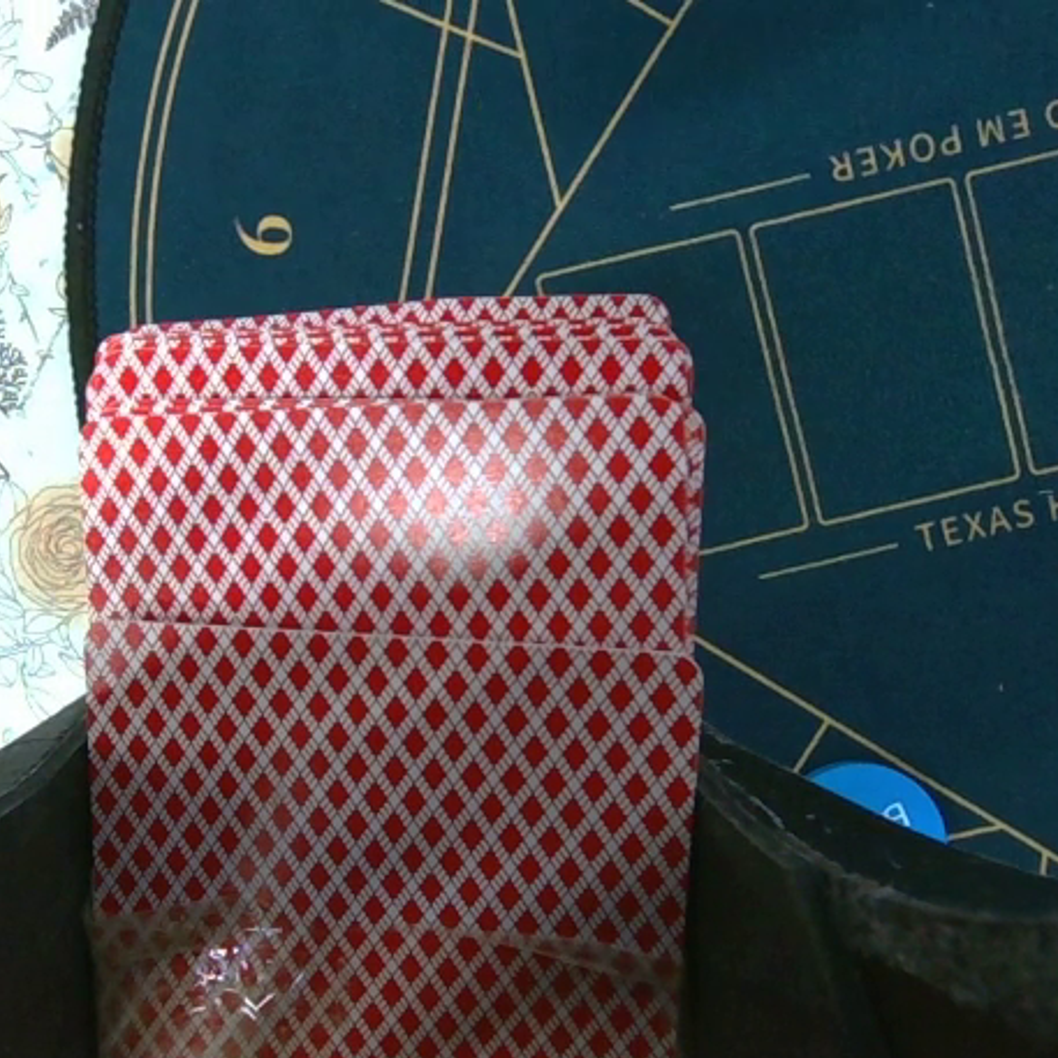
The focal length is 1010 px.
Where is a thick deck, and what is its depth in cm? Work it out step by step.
Position in the image: (392, 695)
Endpoints: (91, 703), (698, 703)
Size in pixels = 698 − 91 = 607 px
Real size ≈ 6.3 cm
Distance from the camera = focal length × real size / size in pixels = 1010 × 6.3 / 607 = 10.5 cm
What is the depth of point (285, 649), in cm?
10.4
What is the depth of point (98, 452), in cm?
10.8
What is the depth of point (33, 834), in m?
0.093
